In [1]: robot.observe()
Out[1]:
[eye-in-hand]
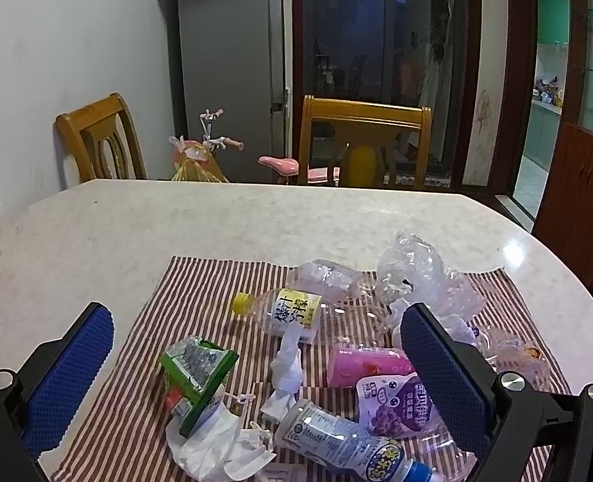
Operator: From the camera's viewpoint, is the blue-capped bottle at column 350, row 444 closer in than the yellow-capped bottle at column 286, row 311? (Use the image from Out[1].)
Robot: yes
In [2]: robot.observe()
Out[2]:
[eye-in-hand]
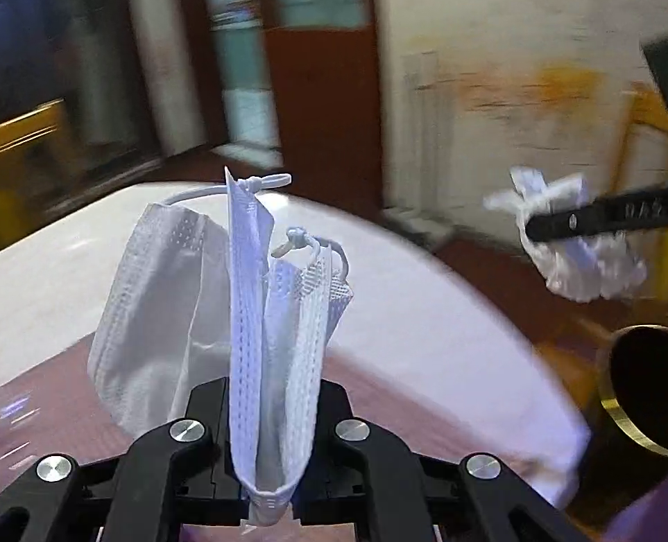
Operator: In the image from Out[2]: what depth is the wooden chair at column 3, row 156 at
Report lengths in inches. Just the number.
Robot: 27.3
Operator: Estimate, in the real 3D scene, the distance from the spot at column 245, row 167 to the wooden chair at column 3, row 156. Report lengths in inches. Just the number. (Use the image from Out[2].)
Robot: 80.5
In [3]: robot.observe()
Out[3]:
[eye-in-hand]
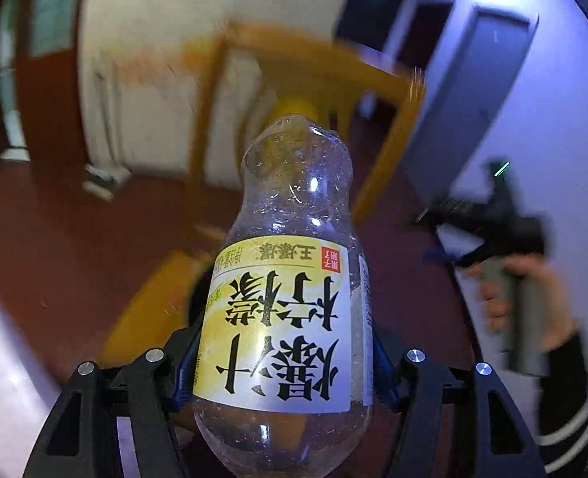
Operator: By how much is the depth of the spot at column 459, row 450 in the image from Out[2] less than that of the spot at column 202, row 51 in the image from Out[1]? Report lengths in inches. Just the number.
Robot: 54.0
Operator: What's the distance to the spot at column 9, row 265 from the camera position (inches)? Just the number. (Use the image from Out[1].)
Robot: 21.1
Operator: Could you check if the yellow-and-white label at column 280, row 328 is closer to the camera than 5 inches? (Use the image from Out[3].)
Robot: yes
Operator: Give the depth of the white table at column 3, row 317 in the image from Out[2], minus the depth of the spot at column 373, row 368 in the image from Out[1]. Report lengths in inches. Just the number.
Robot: 3.5
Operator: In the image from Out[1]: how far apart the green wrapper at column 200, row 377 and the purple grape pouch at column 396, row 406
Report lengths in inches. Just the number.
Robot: 8.3
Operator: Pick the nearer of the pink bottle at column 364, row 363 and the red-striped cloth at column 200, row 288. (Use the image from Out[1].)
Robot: pink bottle
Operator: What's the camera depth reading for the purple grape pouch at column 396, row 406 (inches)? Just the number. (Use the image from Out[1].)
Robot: 13.8
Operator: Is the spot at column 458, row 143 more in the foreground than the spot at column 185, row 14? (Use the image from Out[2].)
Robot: yes
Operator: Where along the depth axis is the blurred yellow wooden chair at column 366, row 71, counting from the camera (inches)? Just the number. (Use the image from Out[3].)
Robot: 14.6
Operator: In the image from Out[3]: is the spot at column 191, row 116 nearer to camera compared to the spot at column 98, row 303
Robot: no
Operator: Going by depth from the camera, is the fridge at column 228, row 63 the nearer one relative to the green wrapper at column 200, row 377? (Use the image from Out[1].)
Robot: no
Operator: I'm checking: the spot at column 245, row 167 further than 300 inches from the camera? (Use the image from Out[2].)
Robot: no
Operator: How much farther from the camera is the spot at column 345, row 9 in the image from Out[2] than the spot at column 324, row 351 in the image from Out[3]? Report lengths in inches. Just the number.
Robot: 69.1
